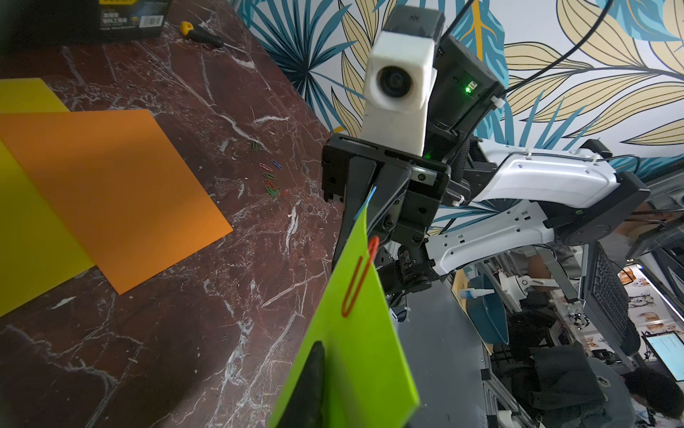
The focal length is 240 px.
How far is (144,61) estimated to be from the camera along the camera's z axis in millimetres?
391

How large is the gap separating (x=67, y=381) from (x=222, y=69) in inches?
20.79

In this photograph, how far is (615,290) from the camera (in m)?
0.637

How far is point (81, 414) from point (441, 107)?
397 millimetres

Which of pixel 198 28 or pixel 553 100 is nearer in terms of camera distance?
pixel 198 28

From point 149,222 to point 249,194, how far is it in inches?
5.99

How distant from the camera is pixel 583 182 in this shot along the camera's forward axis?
30.3 centimetres

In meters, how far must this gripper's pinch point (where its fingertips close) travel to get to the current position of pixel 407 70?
0.131

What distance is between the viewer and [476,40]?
0.549 metres

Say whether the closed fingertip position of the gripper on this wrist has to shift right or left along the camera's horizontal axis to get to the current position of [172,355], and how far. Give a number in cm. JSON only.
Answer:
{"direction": "left", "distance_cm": 18.4}

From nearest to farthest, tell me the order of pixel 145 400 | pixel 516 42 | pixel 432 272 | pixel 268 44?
pixel 145 400 < pixel 432 272 < pixel 516 42 < pixel 268 44

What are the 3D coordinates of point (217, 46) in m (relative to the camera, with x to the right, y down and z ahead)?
(-0.277, -0.349, 0.537)

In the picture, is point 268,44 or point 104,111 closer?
point 104,111

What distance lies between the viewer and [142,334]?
0.251 metres

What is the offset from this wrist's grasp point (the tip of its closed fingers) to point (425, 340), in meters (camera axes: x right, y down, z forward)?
(0.212, 0.249, 0.506)

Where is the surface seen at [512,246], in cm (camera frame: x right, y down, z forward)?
(28.9, 5.3, 40.5)

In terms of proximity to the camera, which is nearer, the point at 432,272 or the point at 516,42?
the point at 432,272

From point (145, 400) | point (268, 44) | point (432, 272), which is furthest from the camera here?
point (268, 44)

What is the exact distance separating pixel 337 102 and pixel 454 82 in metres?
0.577

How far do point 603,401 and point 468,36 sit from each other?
2.382 meters

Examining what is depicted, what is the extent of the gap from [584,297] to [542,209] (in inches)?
13.59

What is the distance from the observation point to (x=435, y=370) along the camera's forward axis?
0.574 m

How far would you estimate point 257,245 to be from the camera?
15.40 inches

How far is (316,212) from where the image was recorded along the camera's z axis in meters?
0.532

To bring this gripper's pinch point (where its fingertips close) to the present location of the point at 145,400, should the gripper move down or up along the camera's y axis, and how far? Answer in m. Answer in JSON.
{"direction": "down", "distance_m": 0.120}

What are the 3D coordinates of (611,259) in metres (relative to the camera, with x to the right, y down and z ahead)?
(0.748, 0.121, 0.661)

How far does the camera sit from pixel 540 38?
1.680 ft
